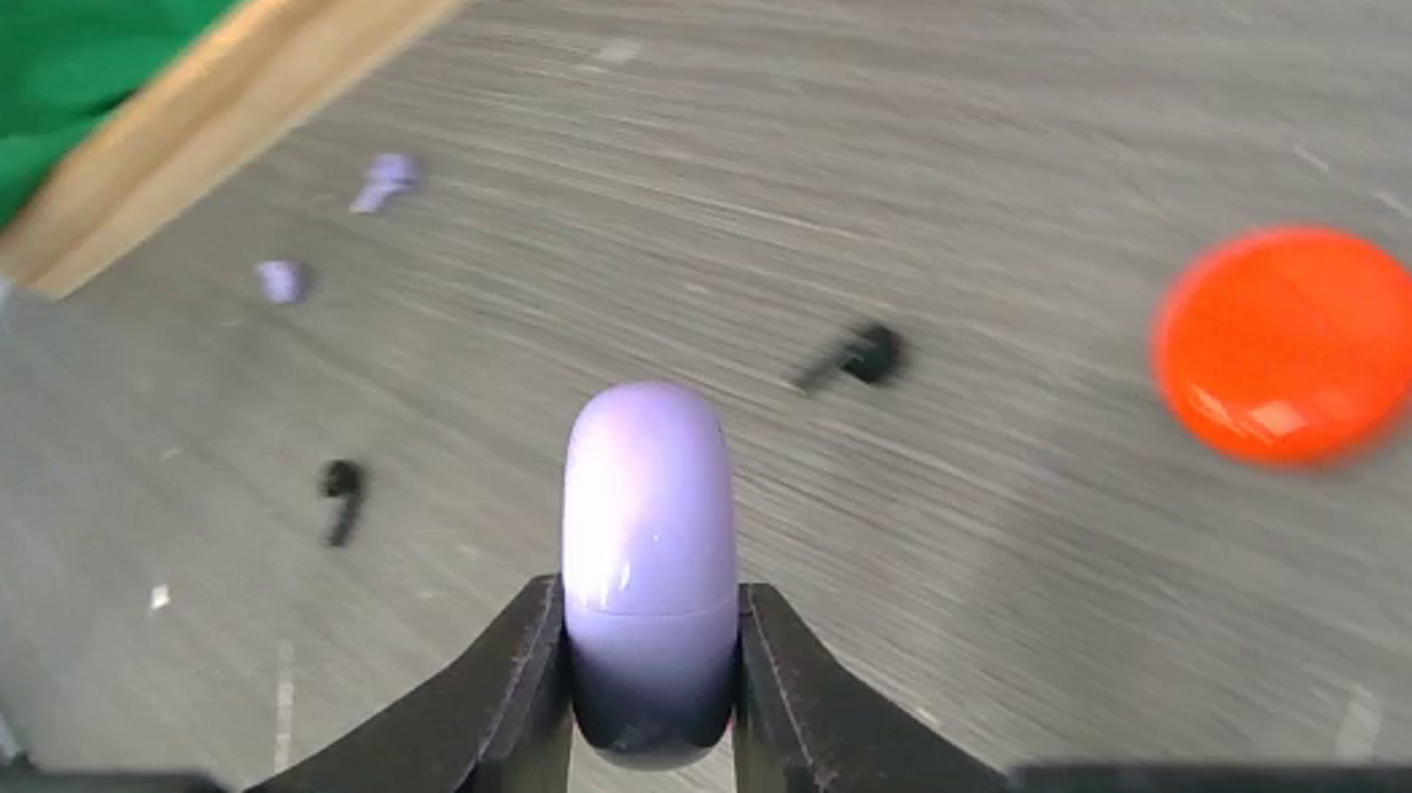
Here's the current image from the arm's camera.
Prompt: Estimate the actual length of the smooth lilac plastic charging case. Give it in m. Return JSON.
Response: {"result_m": 0.045}

Prompt: What is the distance between the camera and the smooth lilac plastic charging case, in m? Return JSON.
Response: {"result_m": 0.115}

Prompt: Give your best guess for how wide the smooth lilac plastic charging case is. Give it in m. Return JSON.
Response: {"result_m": 0.020}

